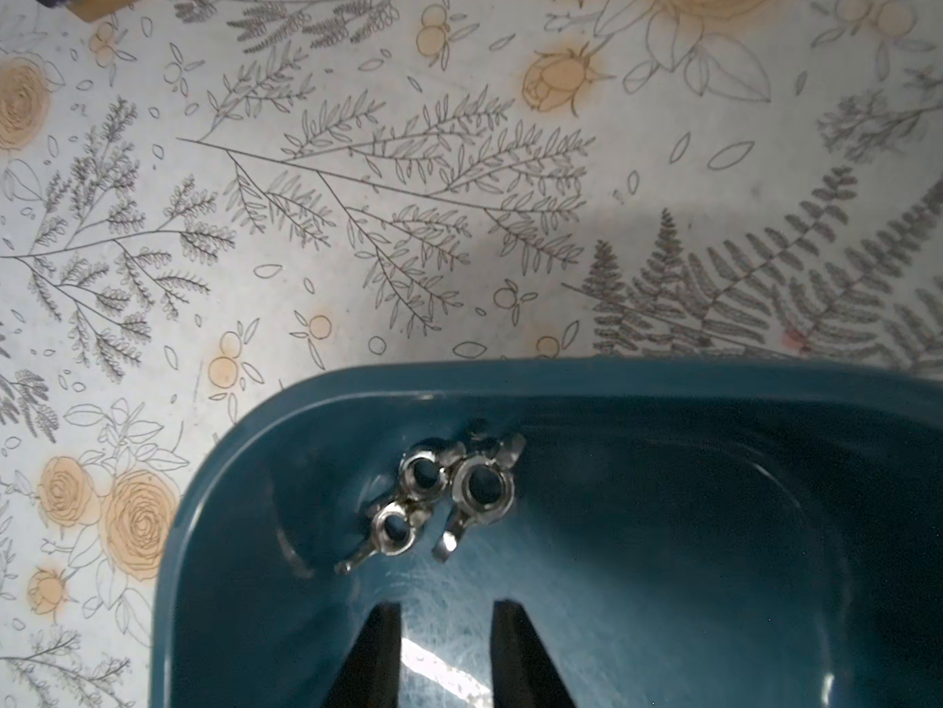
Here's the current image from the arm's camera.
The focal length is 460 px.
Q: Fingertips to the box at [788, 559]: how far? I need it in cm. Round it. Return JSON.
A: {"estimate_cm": 9}
